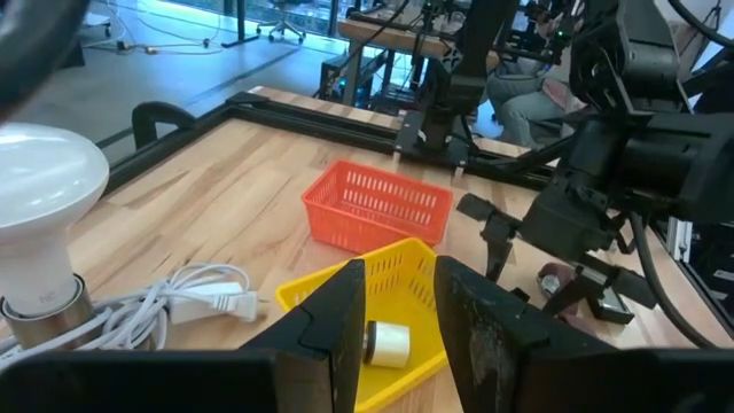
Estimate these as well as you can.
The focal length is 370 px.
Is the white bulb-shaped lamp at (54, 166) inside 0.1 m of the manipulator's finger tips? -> No
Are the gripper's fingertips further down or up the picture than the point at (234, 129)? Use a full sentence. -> In the picture, the gripper's fingertips appear further down.
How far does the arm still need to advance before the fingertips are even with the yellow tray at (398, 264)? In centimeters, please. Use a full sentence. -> Looking down the gripper's axis, the fingertips are behind the yellow tray at (398, 264) by 23.0 cm.
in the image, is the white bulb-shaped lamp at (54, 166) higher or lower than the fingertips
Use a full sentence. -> The white bulb-shaped lamp at (54, 166) is higher in the image.
